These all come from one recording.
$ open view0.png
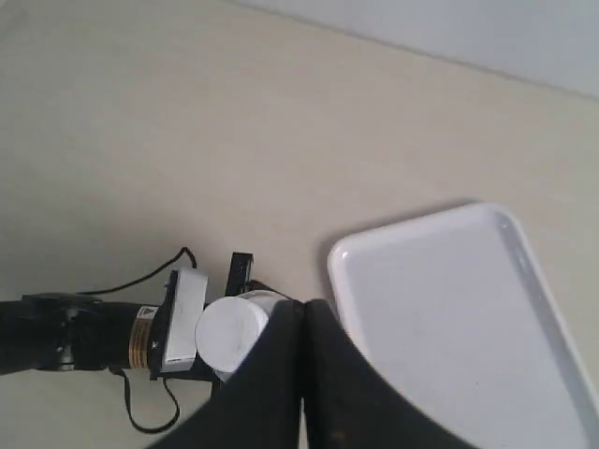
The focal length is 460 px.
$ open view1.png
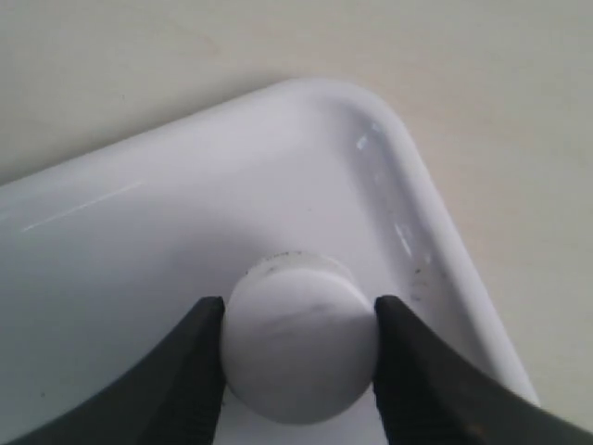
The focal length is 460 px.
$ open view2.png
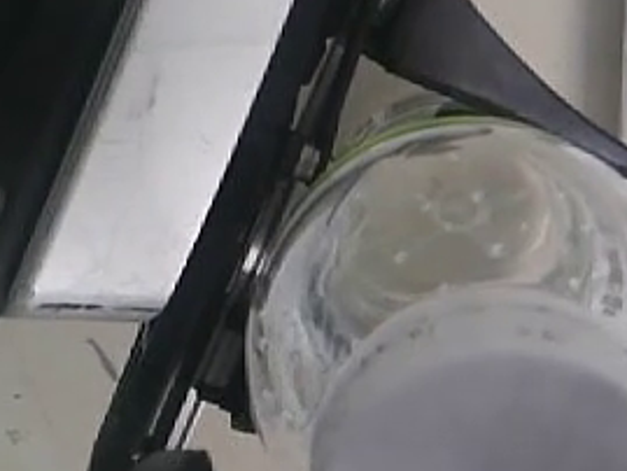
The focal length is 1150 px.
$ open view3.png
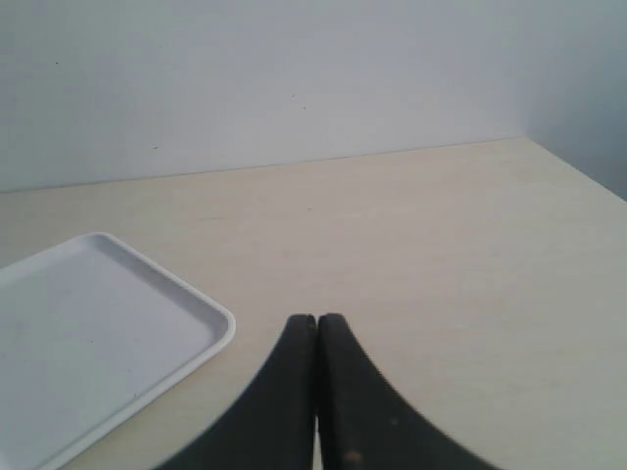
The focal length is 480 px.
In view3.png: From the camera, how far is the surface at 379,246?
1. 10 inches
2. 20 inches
2. 20 inches
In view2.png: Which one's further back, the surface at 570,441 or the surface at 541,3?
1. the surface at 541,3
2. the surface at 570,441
1. the surface at 541,3
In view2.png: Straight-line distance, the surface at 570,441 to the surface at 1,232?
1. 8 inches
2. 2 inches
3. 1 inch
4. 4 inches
4. 4 inches
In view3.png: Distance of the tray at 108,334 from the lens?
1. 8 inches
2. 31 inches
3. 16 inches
3. 16 inches
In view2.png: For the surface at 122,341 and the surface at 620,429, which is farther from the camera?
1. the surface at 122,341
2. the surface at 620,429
1. the surface at 122,341
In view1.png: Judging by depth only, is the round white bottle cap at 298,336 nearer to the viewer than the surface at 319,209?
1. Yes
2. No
1. Yes
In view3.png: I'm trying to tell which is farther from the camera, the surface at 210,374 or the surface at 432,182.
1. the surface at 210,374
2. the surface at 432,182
2. the surface at 432,182
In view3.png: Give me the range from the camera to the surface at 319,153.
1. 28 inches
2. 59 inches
1. 28 inches
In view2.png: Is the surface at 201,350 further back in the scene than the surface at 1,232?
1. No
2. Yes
2. Yes
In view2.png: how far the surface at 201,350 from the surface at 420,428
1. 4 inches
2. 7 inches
2. 7 inches
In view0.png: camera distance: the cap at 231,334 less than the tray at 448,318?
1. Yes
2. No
1. Yes
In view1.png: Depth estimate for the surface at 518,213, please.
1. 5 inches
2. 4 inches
1. 5 inches
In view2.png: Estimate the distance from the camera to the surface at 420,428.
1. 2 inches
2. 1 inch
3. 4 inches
3. 4 inches
